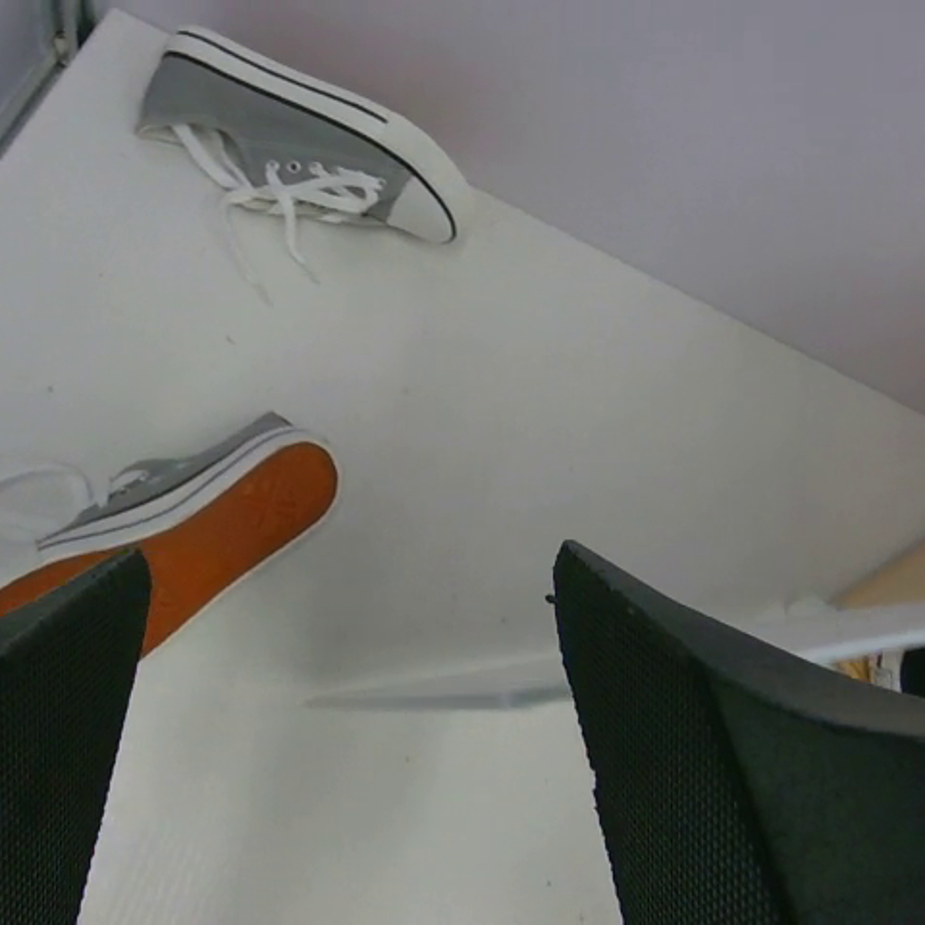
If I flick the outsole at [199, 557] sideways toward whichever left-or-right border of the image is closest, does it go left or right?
left
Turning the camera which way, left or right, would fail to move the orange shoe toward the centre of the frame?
right
